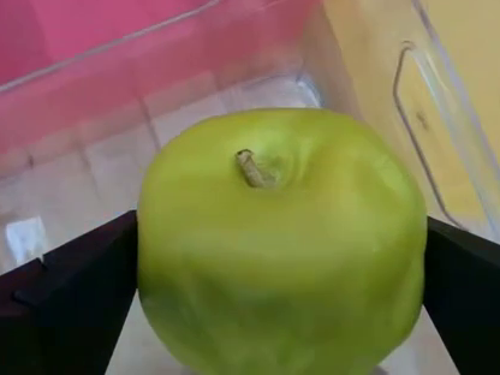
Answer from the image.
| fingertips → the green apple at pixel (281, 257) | 3.7 centimeters |
